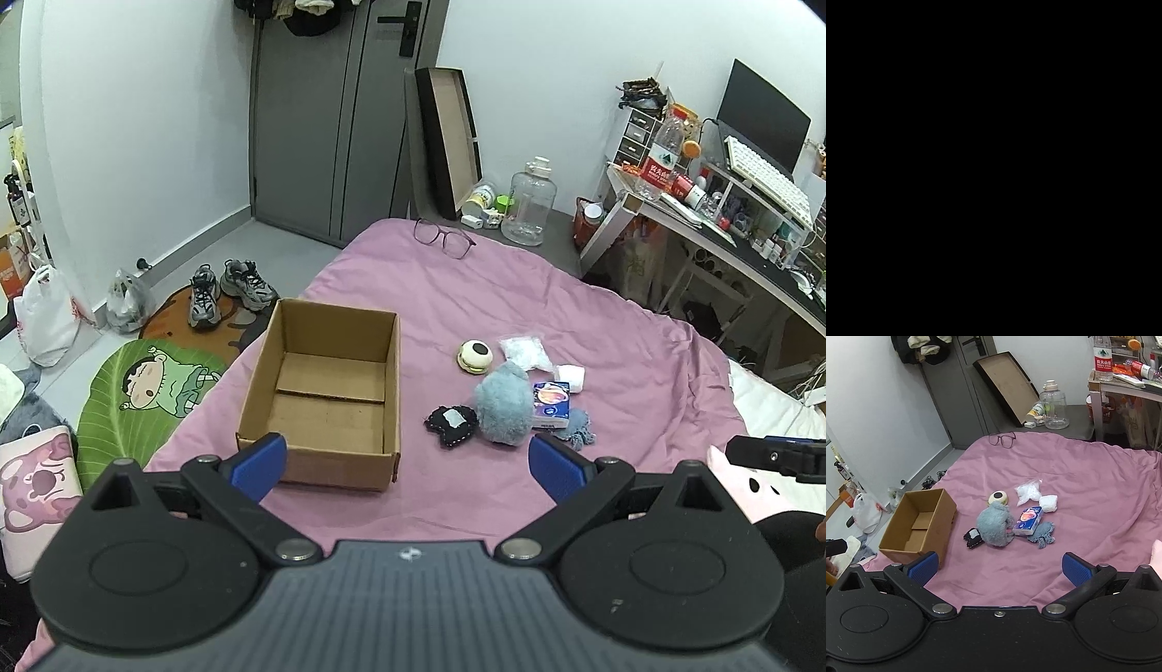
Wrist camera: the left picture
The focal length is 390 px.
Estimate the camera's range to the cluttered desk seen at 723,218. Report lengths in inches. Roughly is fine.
Close to 28 in.
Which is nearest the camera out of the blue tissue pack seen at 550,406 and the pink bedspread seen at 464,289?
The blue tissue pack.
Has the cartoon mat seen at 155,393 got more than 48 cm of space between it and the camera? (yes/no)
yes
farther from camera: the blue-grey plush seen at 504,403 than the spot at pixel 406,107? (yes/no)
no
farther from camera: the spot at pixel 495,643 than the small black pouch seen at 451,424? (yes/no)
no
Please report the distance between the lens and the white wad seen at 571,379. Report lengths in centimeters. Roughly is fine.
Maybe 54 cm.
